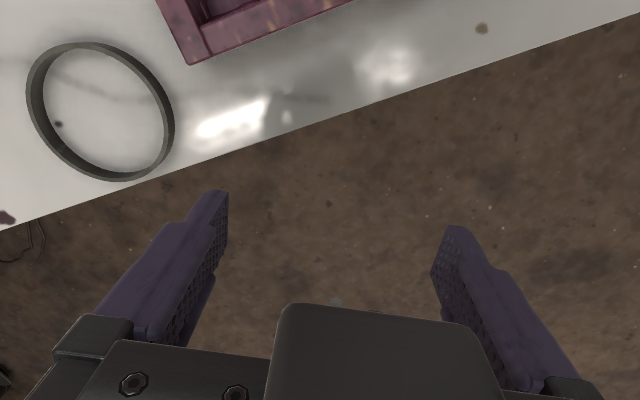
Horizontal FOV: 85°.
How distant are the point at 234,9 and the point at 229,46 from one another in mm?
22

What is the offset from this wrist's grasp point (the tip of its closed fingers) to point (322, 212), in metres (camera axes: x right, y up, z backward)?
(0.001, -0.021, -0.871)

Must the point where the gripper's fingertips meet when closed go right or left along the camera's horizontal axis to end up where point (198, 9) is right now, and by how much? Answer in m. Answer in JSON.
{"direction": "left", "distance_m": 0.063}

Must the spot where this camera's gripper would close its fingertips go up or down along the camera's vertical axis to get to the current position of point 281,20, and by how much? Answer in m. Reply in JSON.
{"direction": "up", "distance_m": 0.094}

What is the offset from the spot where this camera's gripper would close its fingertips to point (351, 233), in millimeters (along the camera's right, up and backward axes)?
(89, -86, -901)

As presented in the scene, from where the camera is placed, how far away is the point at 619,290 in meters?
1.121

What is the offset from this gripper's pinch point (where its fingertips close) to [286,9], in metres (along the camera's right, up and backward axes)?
(-0.021, 0.098, 0.005)

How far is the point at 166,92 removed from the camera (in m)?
0.192

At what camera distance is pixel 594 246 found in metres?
1.048

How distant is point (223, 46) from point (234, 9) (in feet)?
0.073

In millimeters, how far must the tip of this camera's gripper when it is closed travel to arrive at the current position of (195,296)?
64

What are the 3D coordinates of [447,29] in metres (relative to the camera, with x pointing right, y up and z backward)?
(0.063, 0.084, -0.173)

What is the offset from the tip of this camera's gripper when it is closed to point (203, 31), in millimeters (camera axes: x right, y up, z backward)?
(-59, 91, 0)

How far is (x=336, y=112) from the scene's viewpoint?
19.4 cm

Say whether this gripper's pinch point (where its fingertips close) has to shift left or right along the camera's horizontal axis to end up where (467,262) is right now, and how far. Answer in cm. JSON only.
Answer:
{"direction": "right", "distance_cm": 4.8}

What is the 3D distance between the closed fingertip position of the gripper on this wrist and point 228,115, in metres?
0.094

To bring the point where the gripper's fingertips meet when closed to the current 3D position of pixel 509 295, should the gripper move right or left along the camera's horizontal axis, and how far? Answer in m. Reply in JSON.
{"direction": "right", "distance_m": 0.055}

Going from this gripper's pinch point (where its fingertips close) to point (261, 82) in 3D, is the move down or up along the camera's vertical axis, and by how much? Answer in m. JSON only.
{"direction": "up", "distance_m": 0.078}

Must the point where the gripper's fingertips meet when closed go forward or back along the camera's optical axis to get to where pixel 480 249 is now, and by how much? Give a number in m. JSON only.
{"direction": "back", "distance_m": 0.020}

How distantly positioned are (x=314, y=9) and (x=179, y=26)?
2.39 inches
